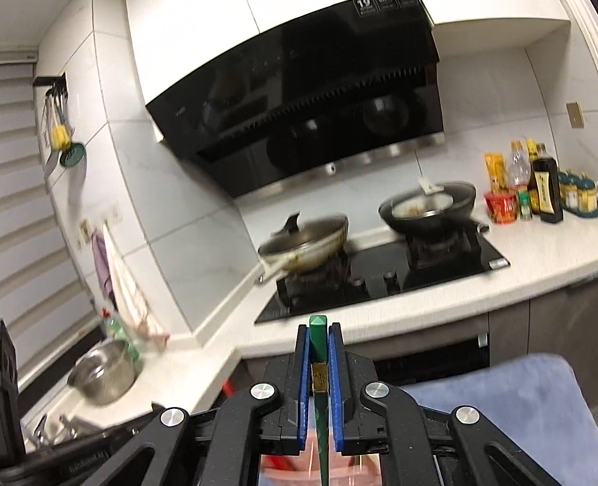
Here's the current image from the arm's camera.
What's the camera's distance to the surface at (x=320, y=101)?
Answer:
853 millimetres
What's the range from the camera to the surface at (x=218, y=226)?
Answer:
1120 millimetres
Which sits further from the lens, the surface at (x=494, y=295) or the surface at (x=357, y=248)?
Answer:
The surface at (x=357, y=248)
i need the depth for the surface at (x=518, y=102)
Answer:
837 millimetres
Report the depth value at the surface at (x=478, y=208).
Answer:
1019 millimetres
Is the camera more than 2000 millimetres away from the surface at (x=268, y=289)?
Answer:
No
